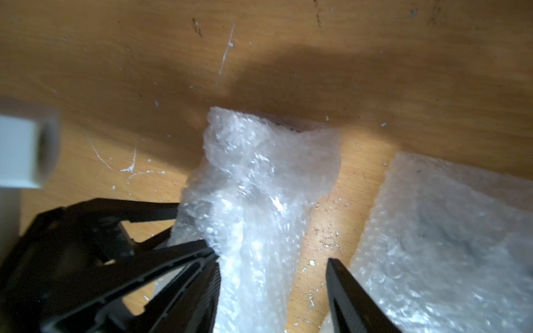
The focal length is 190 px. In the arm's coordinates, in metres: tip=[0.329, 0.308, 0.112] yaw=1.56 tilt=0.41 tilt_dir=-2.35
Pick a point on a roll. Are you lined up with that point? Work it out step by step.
Roll: pixel (450, 230)
Where the gripper would land: (282, 241)
Offset right in the image ≈ 0.083 m
Offset up in the image ≈ 0.024 m
Image right, in the arm's axes = (cos(yaw), sin(yaw)) = (cos(1.56), sin(1.56)) = (0.011, 1.000)
Image up, in the arm's axes = (-sin(yaw), cos(yaw)) = (-1.000, 0.011)
Move = offset right × image right + offset up × image up = 0.083 × (0.011, 1.000) + 0.024 × (-1.000, 0.011) = (-0.023, 0.083) m
Goal = tip + move = (0.329, 0.308) + (-0.023, 0.083) = (0.306, 0.391) m
Length of the move = √((-0.023)² + 0.083²) = 0.086 m
Lined up (within 0.02 m)? 0.086 ≥ 0.02, so no
